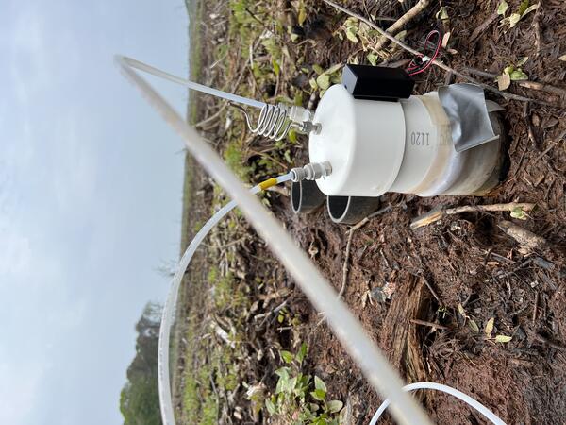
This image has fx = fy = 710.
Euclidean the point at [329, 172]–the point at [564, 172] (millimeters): 253
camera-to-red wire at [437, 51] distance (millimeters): 882
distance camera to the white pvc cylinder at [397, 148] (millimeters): 761
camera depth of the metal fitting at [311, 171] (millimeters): 790
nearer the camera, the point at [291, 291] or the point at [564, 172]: point at [564, 172]
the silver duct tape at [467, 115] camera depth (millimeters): 771
